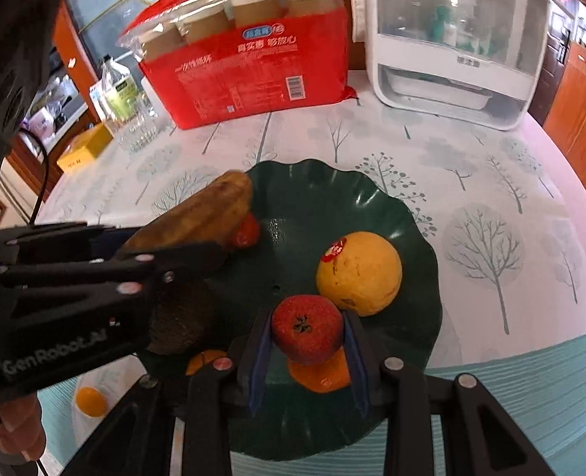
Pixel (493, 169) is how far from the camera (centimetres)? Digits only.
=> 22.3
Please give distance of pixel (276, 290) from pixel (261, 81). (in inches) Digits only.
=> 10.8
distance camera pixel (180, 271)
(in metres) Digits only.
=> 0.093
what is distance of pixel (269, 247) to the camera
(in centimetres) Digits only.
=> 20.6
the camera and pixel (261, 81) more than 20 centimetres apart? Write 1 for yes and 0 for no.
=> 1
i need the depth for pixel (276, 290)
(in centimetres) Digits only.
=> 18.6
